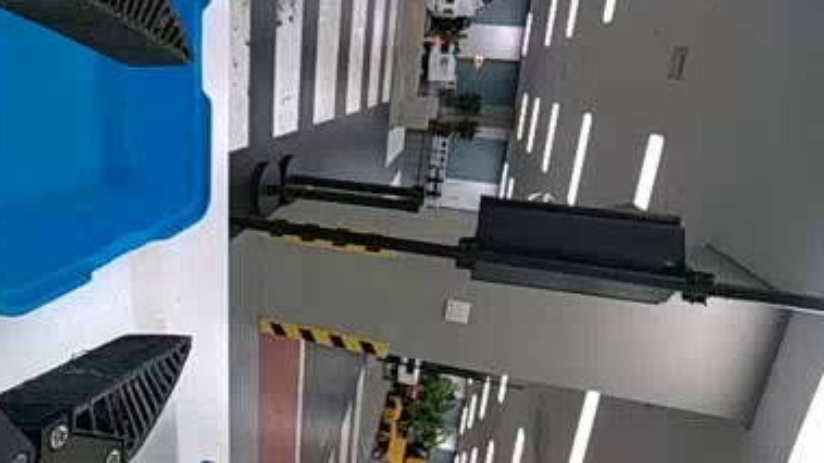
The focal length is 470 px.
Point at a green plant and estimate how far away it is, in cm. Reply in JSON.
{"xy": [429, 411], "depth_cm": 1015.6}
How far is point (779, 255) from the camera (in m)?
2.357
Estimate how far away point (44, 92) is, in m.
0.353
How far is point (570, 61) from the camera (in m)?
7.388
